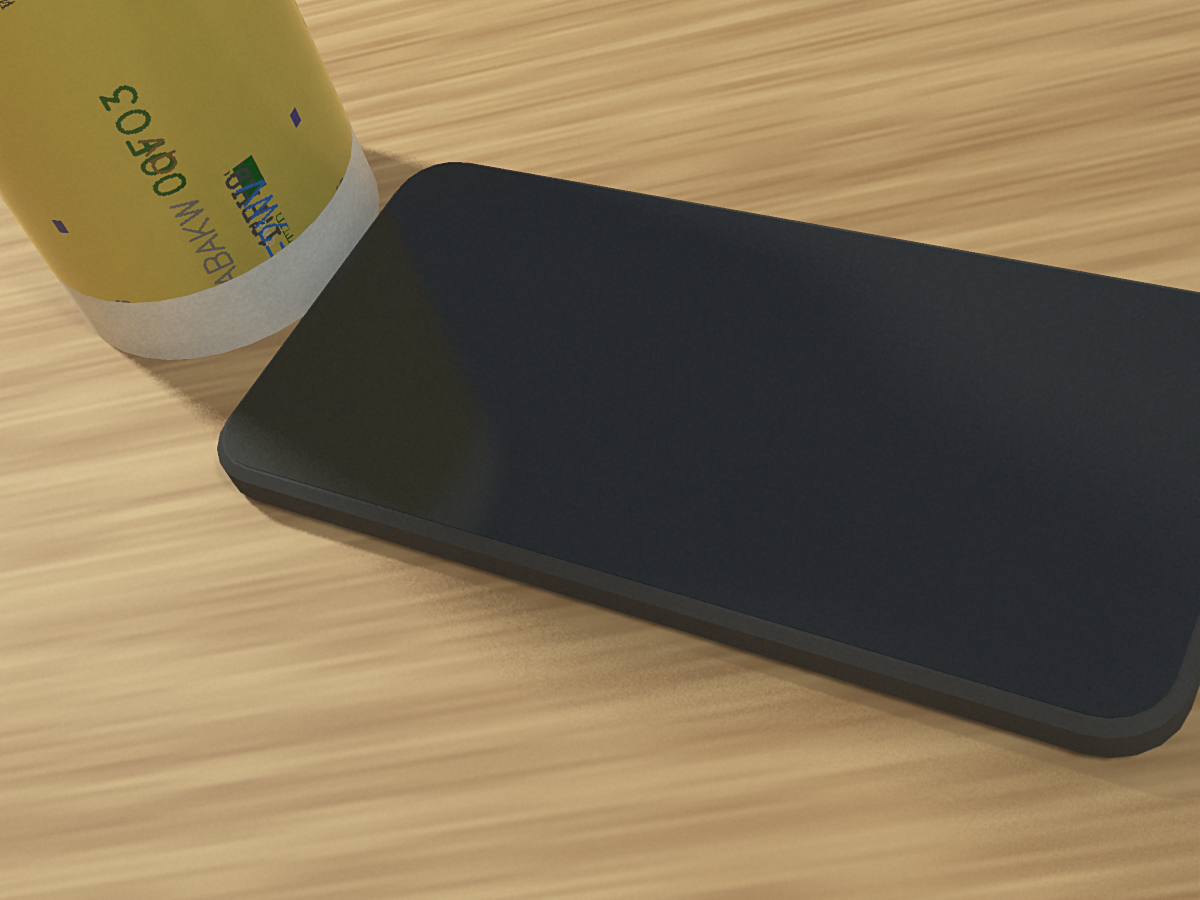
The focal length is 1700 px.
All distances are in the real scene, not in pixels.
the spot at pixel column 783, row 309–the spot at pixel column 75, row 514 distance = 12.3 cm.
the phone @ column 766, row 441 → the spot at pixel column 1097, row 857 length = 7.5 cm.
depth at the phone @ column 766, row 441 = 24.9 cm.
